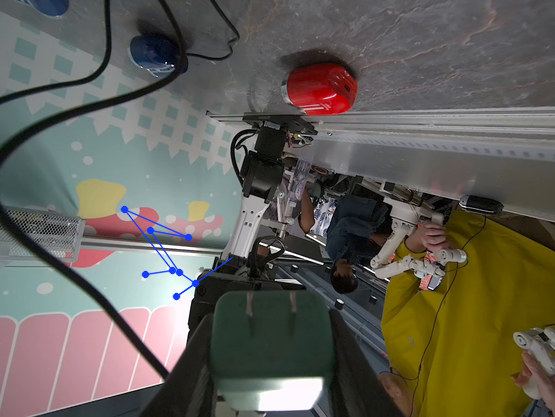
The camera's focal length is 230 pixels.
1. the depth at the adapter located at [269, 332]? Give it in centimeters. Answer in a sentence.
The adapter located at [269, 332] has a depth from the camera of 7.9 centimeters.
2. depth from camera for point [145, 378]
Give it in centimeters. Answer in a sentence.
From where the picture was taken, point [145, 378] is about 84.8 centimeters away.
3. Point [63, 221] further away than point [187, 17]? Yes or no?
yes
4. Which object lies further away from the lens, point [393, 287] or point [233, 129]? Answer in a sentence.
Between point [233, 129] and point [393, 287], the one that lies farther from the camera is point [393, 287].
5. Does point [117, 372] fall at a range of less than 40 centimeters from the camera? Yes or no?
no
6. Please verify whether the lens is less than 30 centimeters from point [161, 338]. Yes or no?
no
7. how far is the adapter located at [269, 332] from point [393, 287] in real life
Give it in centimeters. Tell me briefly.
Point [393, 287] and the adapter located at [269, 332] are 105.3 centimeters apart.
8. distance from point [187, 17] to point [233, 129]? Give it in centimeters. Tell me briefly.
The straight-line distance between point [187, 17] and point [233, 129] is 57.5 centimeters.
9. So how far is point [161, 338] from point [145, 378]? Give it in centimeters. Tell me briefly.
Going straight from point [161, 338] to point [145, 378] covers 15.6 centimeters.
